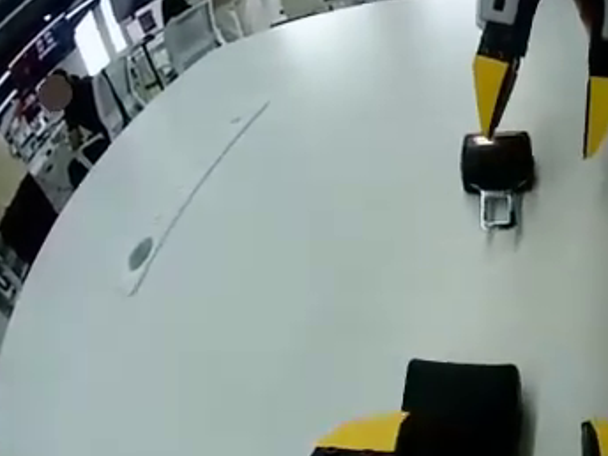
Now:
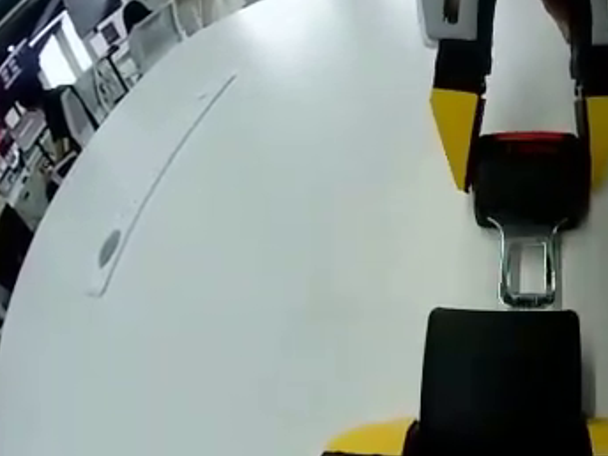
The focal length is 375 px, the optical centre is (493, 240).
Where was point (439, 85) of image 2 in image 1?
moved
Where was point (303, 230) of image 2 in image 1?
[323, 274]
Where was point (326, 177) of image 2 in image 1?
[345, 228]
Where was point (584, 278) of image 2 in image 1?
[547, 345]
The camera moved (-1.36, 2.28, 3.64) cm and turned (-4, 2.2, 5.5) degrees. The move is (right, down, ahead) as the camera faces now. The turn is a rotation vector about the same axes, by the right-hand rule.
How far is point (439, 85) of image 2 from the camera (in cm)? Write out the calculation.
Same point in image 1: it moved, so can't triangulate
Depth by eye ≈ 15.8 cm
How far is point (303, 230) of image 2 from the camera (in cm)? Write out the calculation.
Same point in image 1: (323, 274)
Lens distortion: too large to triangulate
Depth by eye ≈ 18.5 cm
